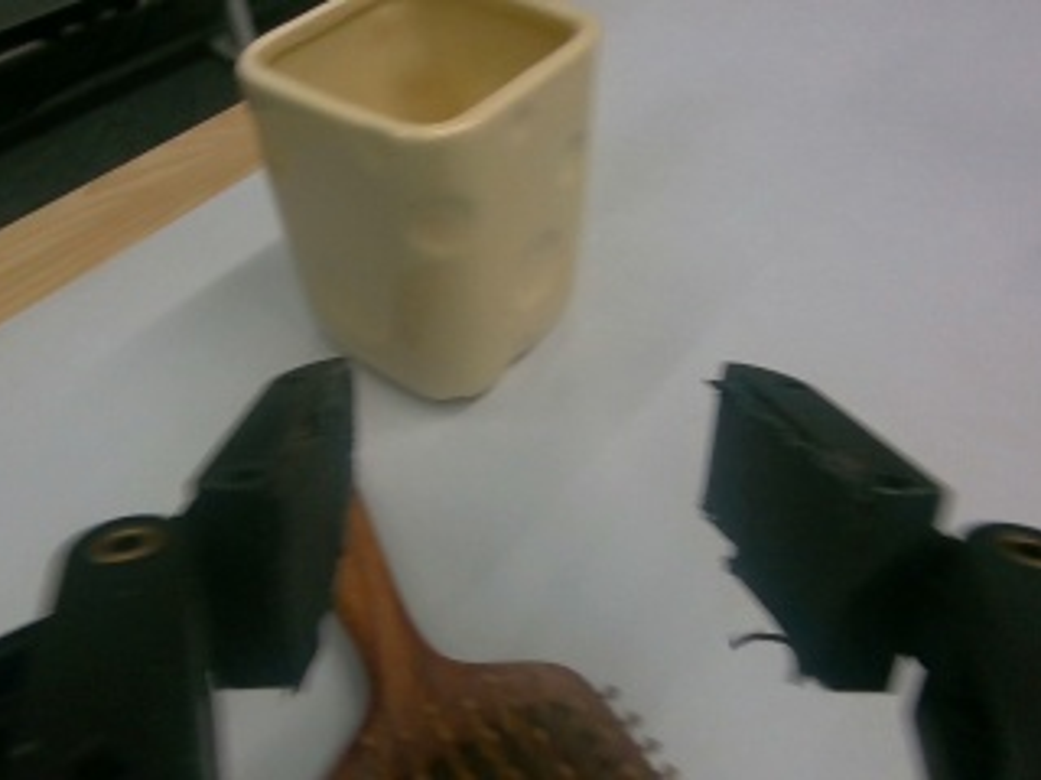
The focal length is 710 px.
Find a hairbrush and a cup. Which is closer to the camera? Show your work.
Hairbrush: pixel (466, 723), depth ≈ 17.4 cm
Cup: pixel (424, 95), depth ≈ 24.7 cm
Compare the depths: 17.4 < 24.7
Closer to the camera: hairbrush
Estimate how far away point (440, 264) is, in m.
0.20
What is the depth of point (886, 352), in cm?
26.3
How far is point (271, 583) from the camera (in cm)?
7.4
